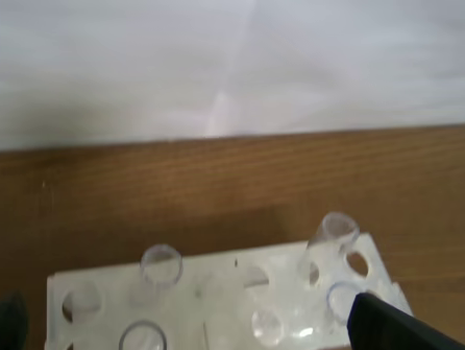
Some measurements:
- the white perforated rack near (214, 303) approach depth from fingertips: 0.06 m
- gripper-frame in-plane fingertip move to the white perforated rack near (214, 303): Right 0.01 m; down 0.05 m
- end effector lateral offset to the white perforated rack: Right 0.01 m
